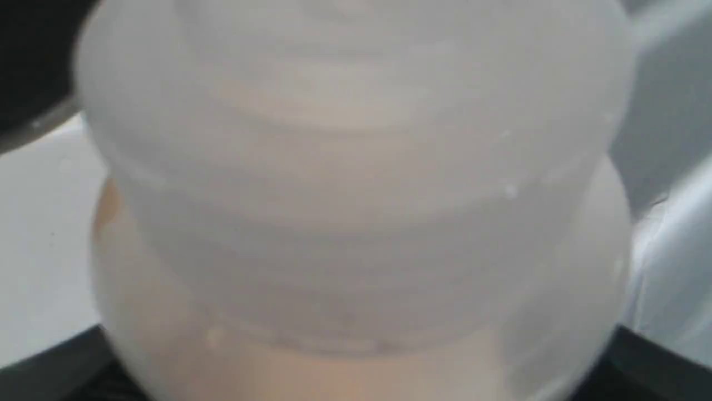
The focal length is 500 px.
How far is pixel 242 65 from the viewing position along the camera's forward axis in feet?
1.068

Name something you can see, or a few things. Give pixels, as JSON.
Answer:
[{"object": "translucent bottle", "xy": [356, 212]}]

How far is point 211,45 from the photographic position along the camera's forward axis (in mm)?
328

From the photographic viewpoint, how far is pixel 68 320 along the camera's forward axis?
0.760ft
